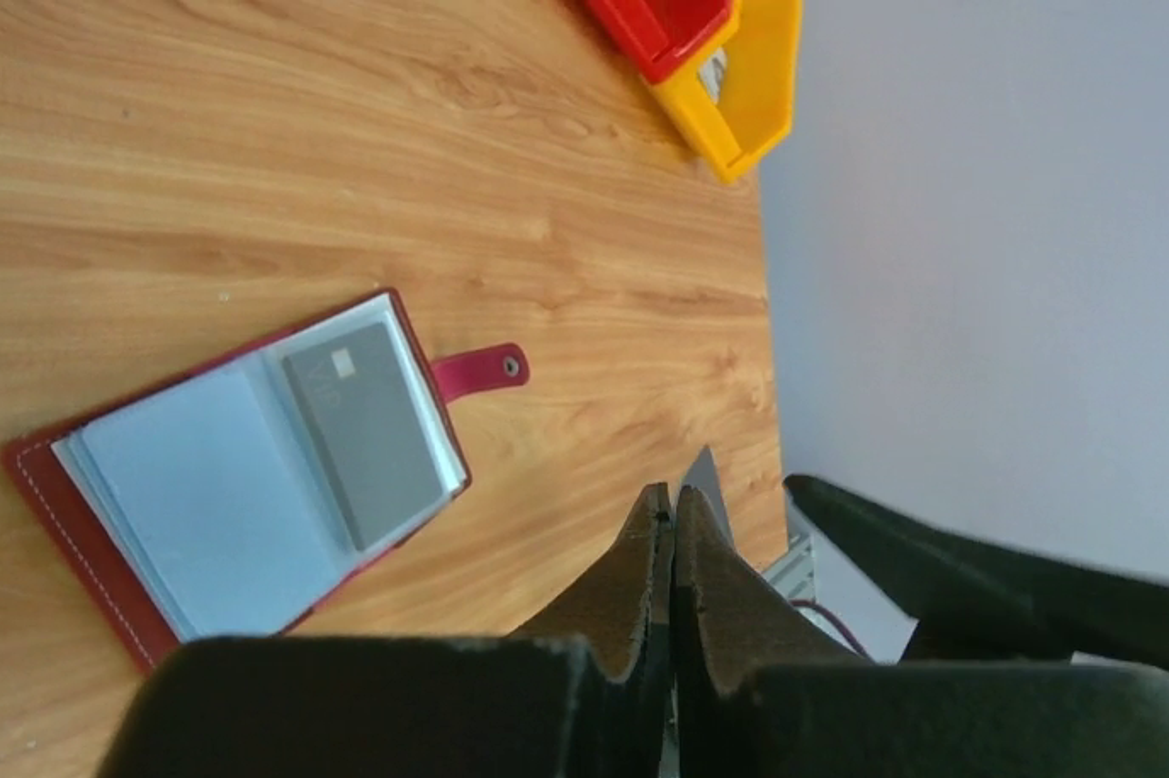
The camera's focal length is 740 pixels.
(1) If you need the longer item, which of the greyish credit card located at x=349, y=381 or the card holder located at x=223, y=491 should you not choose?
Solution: the greyish credit card
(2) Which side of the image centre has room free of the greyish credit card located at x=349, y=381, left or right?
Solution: right
